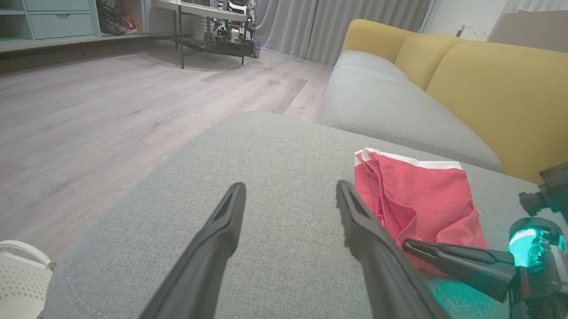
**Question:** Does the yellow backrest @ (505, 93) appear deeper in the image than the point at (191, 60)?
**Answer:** no

